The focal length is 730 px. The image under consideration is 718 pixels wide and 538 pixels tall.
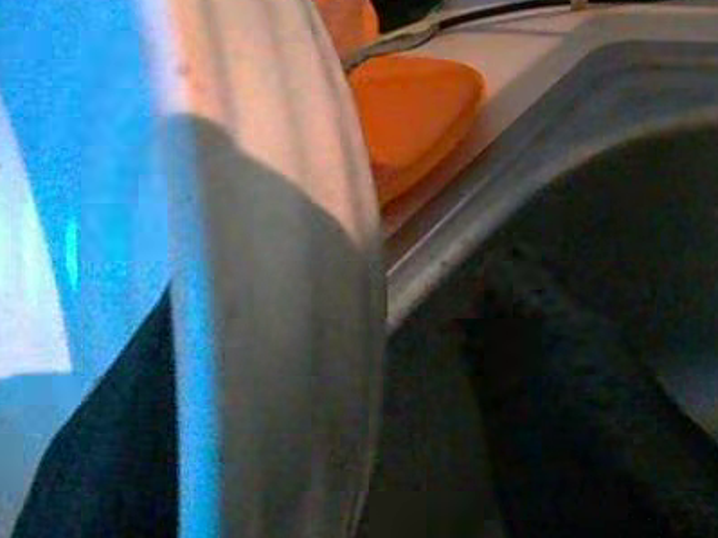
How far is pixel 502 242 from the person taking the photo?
1.054 ft

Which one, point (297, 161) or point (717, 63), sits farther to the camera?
point (717, 63)

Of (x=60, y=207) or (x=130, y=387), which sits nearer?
(x=130, y=387)

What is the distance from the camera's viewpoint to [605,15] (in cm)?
42.2

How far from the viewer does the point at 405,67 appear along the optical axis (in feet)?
1.338

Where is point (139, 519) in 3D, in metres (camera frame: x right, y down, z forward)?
(-0.019, 0.021, 0.062)

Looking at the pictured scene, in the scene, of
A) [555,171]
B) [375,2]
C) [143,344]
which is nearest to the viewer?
[143,344]

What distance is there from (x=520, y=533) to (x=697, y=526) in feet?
0.090

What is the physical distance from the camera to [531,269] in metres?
0.094

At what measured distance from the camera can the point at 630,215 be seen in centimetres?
34.4

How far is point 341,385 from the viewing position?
2.78 inches

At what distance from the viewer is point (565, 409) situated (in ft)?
0.251

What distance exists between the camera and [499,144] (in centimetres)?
35.8

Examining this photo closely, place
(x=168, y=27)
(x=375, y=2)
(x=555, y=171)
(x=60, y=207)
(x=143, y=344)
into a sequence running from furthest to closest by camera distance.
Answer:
1. (x=375, y=2)
2. (x=555, y=171)
3. (x=60, y=207)
4. (x=143, y=344)
5. (x=168, y=27)

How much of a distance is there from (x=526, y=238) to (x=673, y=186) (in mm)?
76

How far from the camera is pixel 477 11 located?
46.6 centimetres

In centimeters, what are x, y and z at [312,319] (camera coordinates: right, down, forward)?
(-0.4, 0.4, 6.5)

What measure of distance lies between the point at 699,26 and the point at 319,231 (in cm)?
38.7

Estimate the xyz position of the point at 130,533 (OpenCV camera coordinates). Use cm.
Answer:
(-1.9, 2.2, 6.1)

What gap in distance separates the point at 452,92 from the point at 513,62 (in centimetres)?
6.8

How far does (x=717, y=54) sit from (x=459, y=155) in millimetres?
136

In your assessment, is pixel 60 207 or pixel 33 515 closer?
pixel 33 515

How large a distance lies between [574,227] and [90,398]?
0.299m
